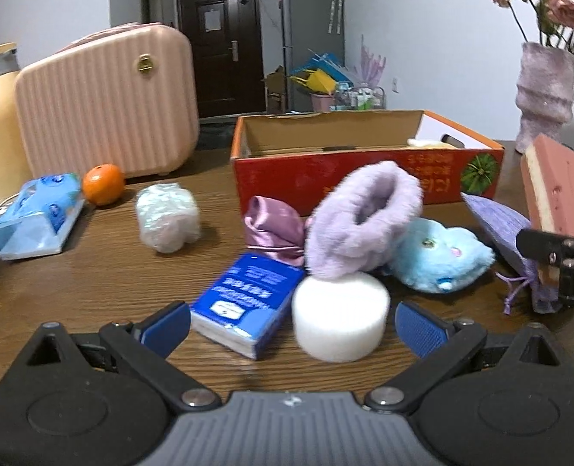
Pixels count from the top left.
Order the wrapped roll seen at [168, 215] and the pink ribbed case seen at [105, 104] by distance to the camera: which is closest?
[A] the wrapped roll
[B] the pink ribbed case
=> [A]
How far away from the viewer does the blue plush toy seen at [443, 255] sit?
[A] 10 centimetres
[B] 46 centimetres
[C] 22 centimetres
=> [C]
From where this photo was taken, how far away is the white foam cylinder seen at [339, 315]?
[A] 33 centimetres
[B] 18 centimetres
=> [B]
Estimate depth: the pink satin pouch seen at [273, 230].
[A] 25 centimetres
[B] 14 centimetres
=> [A]
